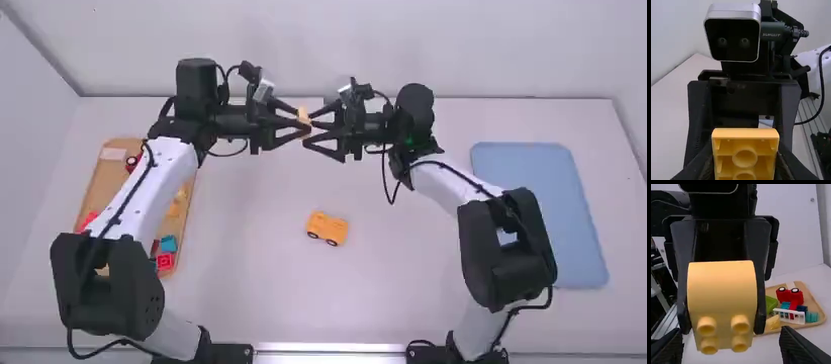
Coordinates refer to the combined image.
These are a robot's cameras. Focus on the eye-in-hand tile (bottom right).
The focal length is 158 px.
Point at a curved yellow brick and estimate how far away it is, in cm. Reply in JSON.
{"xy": [722, 286], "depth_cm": 7.2}
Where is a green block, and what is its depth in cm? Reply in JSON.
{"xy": [770, 304], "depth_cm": 55.8}
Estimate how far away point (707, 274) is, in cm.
7.3
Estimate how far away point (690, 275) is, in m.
0.073
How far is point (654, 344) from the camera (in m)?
0.070
